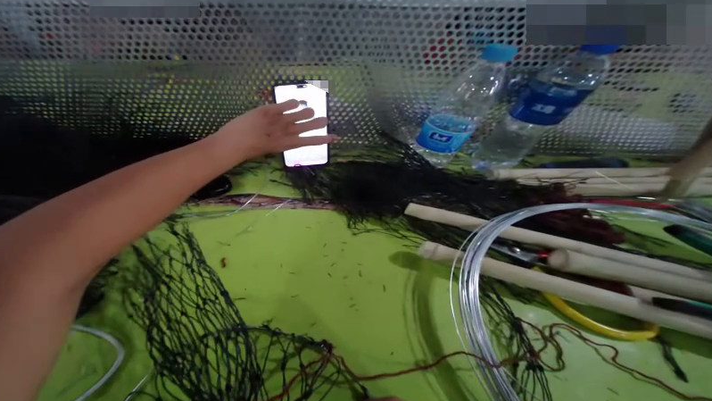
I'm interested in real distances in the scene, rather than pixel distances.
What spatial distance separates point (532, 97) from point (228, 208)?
44.2cm

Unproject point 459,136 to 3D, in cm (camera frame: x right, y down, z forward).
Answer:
(13.5, -11.7, 44.0)

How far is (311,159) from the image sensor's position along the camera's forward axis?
1.511 feet

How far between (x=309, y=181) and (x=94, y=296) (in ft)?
1.072

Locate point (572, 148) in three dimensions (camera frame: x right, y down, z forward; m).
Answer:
(0.380, -0.124, 0.627)

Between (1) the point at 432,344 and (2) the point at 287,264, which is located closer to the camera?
(1) the point at 432,344

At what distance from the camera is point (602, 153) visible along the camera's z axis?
63.2 cm

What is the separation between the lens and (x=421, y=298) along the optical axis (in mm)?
316

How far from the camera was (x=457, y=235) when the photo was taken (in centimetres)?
39.5

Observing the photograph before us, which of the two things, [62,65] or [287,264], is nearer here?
[287,264]

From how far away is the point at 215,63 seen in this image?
1145 mm

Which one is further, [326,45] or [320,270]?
[326,45]

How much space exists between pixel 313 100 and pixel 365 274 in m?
0.311

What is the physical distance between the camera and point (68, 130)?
4.677 ft

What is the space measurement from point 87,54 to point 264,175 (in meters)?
1.344

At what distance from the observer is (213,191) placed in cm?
40.1

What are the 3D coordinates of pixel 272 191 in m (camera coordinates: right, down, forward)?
(-0.127, -0.019, 0.413)

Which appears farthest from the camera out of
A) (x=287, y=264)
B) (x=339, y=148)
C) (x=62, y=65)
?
(x=62, y=65)

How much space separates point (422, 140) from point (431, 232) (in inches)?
7.18

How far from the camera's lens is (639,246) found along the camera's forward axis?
1.449 feet

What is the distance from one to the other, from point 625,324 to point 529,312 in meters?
0.093

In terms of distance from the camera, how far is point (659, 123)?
0.721 meters

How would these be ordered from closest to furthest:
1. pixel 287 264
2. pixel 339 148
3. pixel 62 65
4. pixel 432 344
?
pixel 432 344 → pixel 287 264 → pixel 339 148 → pixel 62 65
